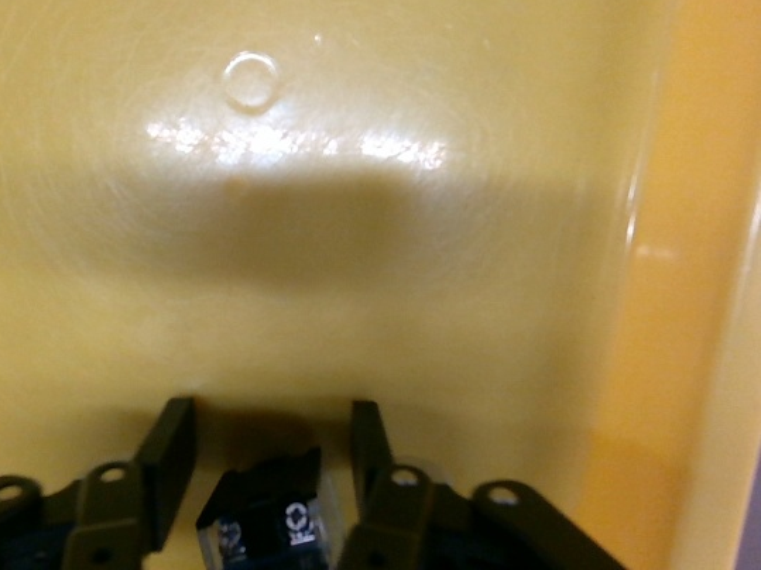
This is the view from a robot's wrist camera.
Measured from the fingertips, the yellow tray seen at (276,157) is 82 mm away.
